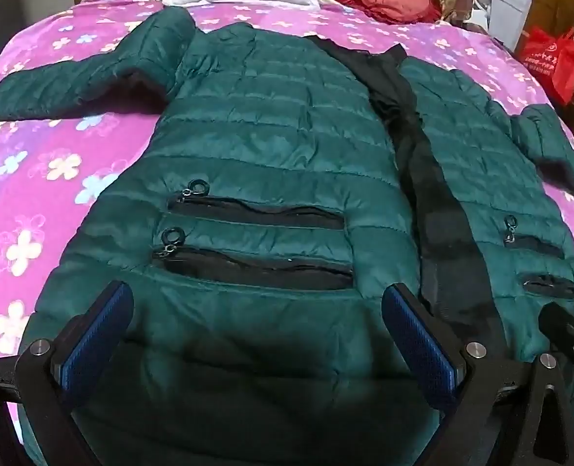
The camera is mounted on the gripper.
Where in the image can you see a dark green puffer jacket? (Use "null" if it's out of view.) (261,139)
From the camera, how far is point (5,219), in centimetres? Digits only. 17.9
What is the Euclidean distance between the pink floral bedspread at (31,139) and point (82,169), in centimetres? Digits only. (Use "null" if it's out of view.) 11.2
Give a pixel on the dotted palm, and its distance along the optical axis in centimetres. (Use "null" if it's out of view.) null
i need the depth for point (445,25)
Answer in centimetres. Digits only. 76.7
